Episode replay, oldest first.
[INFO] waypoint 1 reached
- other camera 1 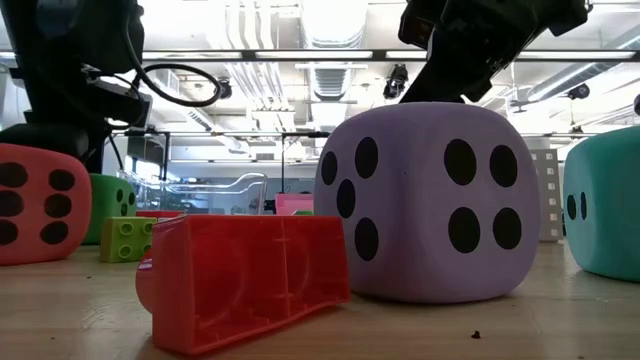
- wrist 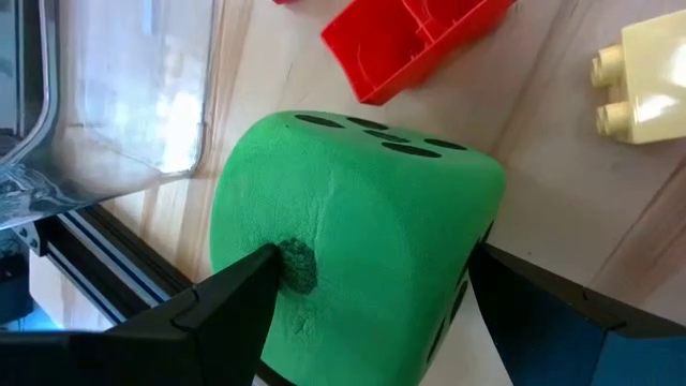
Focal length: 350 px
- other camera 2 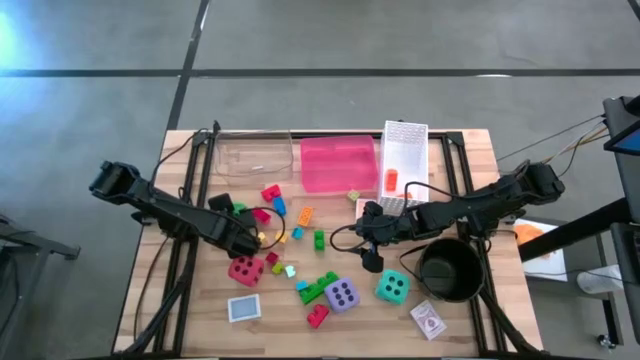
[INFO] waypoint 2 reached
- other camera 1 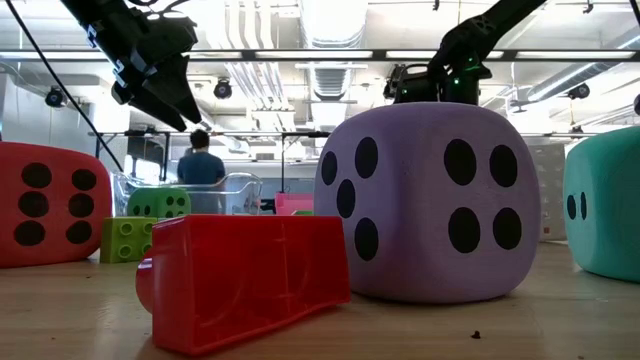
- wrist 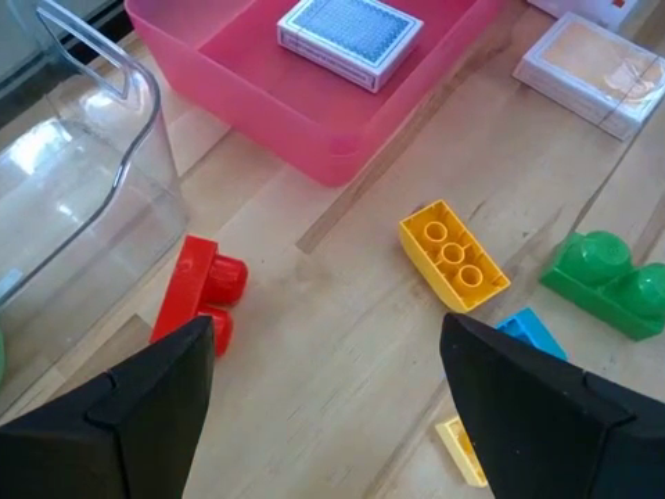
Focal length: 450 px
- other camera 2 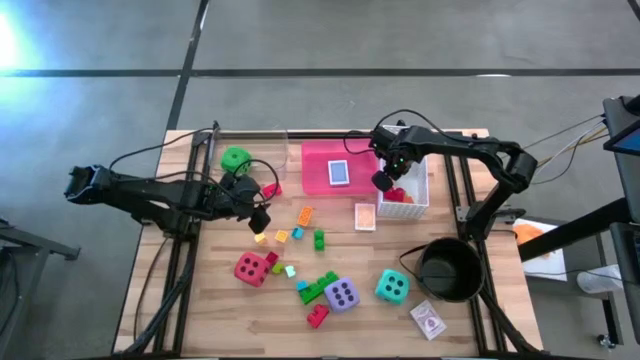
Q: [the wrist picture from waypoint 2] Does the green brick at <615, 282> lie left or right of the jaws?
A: Right.
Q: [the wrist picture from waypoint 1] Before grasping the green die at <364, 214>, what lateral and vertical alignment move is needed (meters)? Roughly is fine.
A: 0.01m left, 0.02m up.
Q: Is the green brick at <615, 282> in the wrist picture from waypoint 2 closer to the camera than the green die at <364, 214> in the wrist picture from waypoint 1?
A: No.
